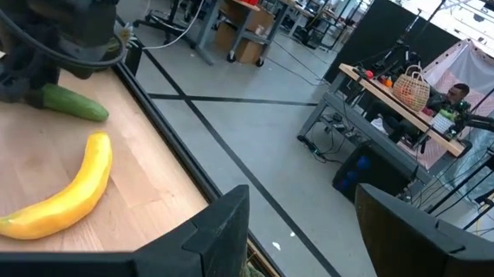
Would the centre of the photo get closer to the cucumber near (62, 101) if the cucumber were nudged slightly leftward?
no
Laying a cloth over one half of the frame, right or left, which half leaves the cucumber covered?
left
